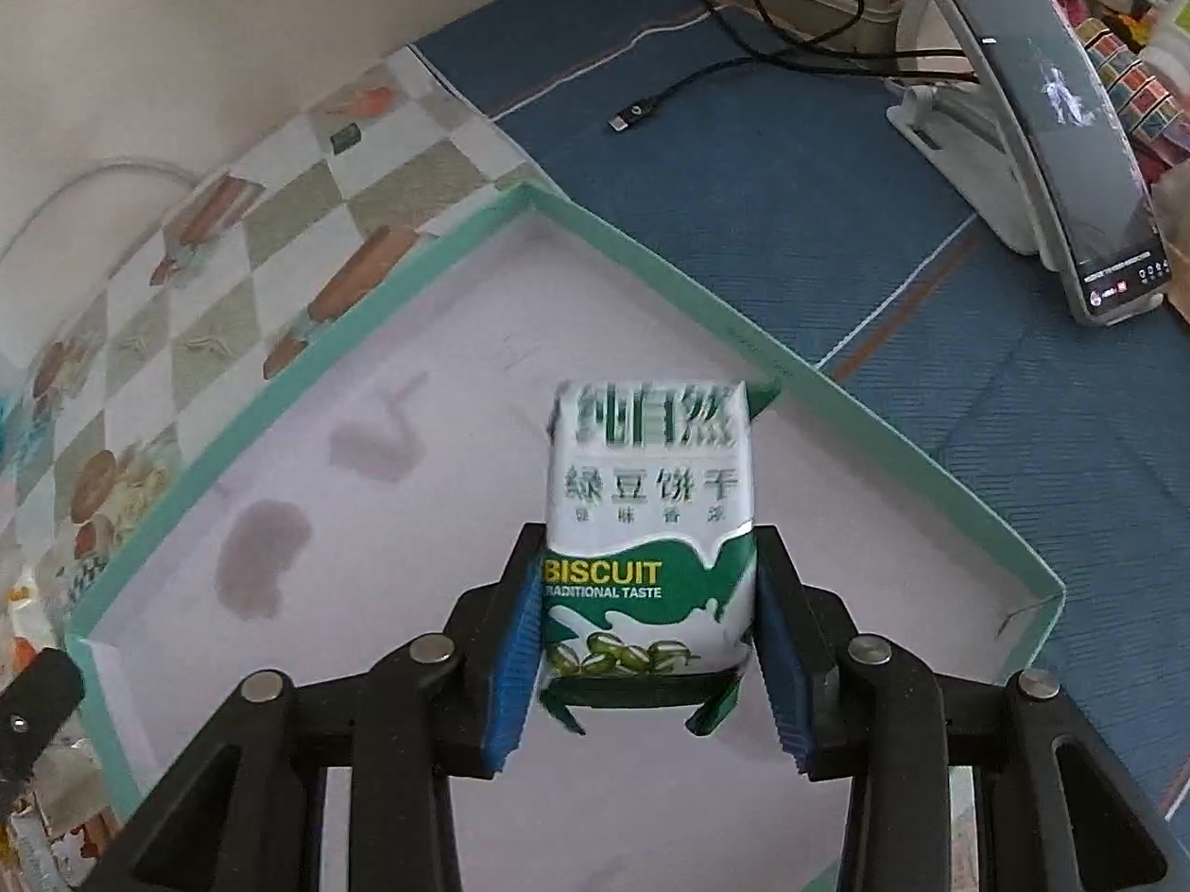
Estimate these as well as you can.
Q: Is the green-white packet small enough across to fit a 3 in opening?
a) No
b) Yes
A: b
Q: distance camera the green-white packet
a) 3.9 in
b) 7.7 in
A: a
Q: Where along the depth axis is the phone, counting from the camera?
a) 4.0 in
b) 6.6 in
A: b
